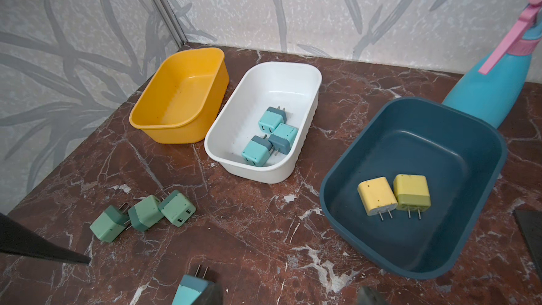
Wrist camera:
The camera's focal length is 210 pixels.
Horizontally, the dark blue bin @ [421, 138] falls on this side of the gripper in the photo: right
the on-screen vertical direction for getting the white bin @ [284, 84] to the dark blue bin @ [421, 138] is down
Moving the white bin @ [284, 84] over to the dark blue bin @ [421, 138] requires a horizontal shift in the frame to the right.
